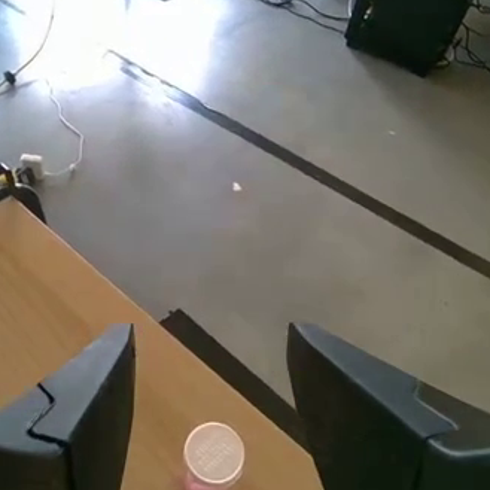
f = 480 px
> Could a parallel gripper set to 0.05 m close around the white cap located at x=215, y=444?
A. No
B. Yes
B
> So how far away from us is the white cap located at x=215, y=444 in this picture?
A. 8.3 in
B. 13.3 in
A
